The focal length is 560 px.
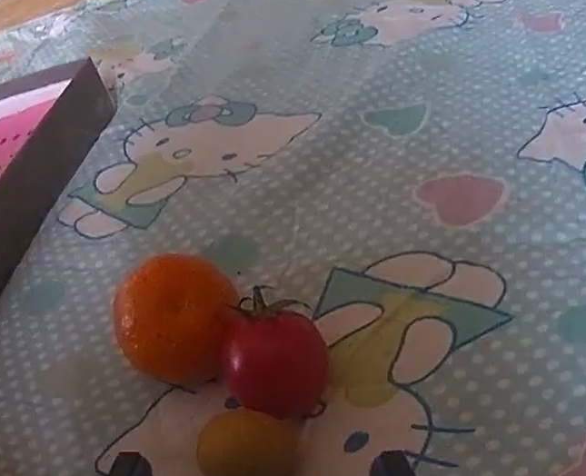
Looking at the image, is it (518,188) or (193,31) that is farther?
(193,31)

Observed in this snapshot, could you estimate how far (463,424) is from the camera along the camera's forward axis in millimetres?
138

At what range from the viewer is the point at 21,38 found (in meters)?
0.510

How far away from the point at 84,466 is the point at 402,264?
0.123m

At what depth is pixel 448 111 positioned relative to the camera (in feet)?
0.794

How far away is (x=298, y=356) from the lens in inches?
5.80

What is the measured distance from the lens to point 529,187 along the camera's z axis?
19.7cm

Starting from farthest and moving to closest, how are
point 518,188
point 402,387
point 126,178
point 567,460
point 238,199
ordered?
point 126,178
point 238,199
point 518,188
point 402,387
point 567,460

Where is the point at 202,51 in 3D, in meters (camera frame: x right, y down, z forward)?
(-0.059, -0.126, 0.355)

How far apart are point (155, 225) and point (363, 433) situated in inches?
5.08

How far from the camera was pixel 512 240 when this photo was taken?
18.1 centimetres

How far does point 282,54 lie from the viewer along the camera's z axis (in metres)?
0.325

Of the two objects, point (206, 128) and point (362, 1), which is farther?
point (362, 1)

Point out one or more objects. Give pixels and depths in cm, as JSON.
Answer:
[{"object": "dimpled orange", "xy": [174, 327], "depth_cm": 15.8}, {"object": "glossy stemmed red tomato", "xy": [276, 363], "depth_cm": 14.7}]

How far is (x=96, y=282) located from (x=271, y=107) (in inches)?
4.97

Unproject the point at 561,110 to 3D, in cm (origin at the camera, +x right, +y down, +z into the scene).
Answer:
(12.0, -6.1, 22.6)

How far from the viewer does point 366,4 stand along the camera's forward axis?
355 mm

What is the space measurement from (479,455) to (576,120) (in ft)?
0.523
